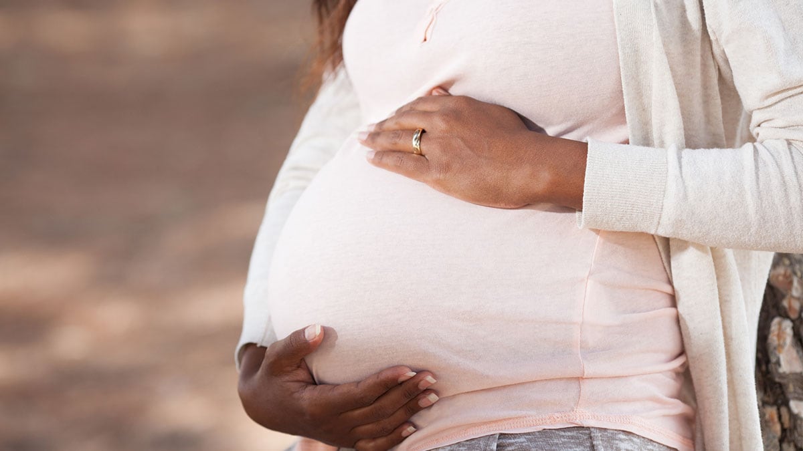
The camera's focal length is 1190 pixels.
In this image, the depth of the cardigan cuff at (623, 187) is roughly 1012 mm.
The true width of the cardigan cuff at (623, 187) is 75 mm.
